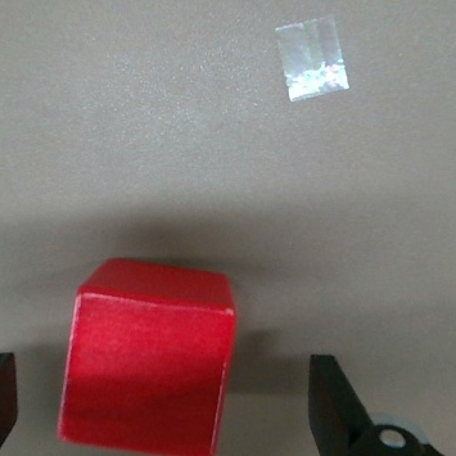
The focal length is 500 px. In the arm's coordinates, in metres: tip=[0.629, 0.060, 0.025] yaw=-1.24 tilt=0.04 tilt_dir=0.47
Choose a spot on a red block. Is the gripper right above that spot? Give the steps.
Red block: at (153, 325)
Spot straight below the gripper: (164, 365)
Gap right in the image ≈ -0.002 m
Gap up in the image ≈ 0.018 m
Image right, in the arm's axes = (cos(yaw), sin(yaw)) = (cos(-1.24), sin(-1.24)) = (0.325, -0.946)
Image up, in the arm's axes = (-sin(yaw), cos(yaw)) = (0.946, 0.325)
Move = gap right × image right + gap up × image up = -0.002 × (0.325, -0.946) + 0.018 × (0.946, 0.325) = (0.016, 0.008) m
Goal = tip + move = (0.629, 0.060) + (0.016, 0.008) = (0.645, 0.068) m
Distance to move = √(0.016² + 0.008²) = 0.018 m
Lined up (within 0.02 m)? 0.018 < 0.02, so yes
